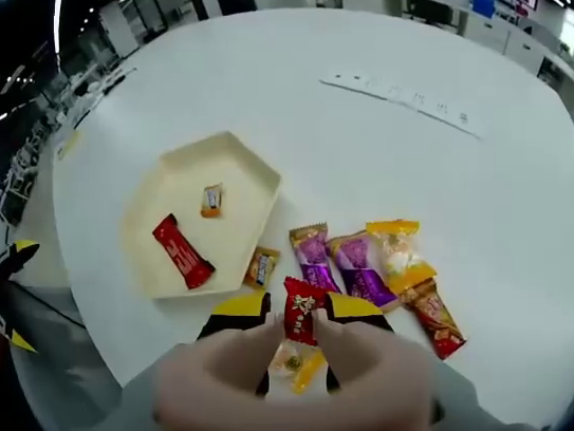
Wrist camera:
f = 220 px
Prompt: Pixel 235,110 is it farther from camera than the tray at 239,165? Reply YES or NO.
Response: YES.

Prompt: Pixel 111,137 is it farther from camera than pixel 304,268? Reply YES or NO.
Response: YES.

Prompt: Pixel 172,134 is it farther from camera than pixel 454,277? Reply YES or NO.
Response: YES.

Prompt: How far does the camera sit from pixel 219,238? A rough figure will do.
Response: Around 23 centimetres.

